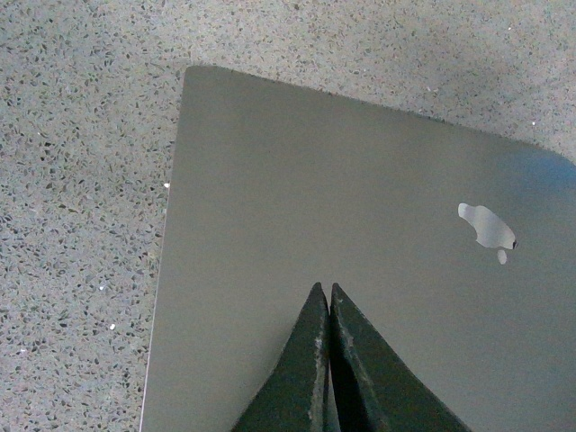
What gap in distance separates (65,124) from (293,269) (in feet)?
0.46

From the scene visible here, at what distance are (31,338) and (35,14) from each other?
0.16m

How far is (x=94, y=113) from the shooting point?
0.606 ft

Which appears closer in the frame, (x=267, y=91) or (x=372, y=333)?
(x=372, y=333)

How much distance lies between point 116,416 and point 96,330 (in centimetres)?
4.3

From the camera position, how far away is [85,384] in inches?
6.78

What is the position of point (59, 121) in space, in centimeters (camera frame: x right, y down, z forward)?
(-11.5, -5.1, 17.9)

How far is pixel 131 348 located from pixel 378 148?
18.6 centimetres

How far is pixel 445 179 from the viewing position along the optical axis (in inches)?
9.93

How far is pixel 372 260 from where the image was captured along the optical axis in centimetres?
21.4

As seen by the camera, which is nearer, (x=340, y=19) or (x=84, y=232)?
(x=84, y=232)

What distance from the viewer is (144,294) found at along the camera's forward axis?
0.602 feet

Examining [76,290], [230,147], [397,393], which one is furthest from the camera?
[230,147]

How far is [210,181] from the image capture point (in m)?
0.19

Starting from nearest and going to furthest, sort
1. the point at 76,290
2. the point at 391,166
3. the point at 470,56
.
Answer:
the point at 76,290, the point at 391,166, the point at 470,56

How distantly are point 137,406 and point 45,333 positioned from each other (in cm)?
5.7

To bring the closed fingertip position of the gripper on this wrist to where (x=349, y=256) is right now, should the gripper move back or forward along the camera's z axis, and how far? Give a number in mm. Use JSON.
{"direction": "forward", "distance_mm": 107}

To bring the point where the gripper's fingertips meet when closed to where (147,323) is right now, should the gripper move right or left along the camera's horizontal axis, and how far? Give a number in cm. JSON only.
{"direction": "left", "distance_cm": 8.1}

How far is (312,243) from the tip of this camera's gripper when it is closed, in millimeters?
101

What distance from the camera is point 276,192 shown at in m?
0.20

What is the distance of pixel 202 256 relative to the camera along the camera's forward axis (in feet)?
0.62

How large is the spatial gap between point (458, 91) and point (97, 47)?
249mm

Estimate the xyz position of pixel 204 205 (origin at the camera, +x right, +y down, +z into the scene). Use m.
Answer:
(-0.044, -0.008, 0.192)

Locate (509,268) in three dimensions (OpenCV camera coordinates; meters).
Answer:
(0.161, 0.034, 0.258)

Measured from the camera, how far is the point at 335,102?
0.755ft

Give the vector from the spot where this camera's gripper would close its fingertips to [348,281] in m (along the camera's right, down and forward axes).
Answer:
(0.026, 0.013, 0.104)
